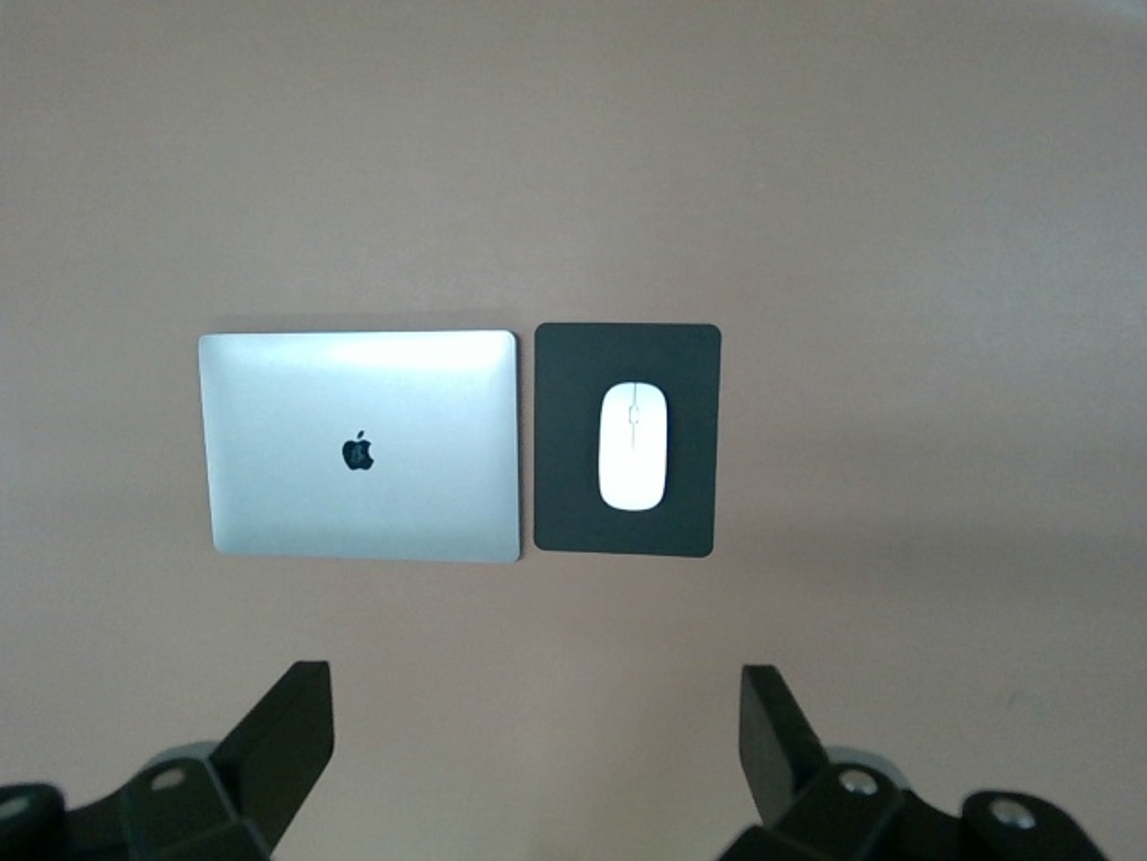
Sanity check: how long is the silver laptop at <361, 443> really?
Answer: ~30.4 cm
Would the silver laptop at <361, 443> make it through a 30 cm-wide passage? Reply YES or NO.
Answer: YES
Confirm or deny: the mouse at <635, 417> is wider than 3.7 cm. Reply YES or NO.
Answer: YES
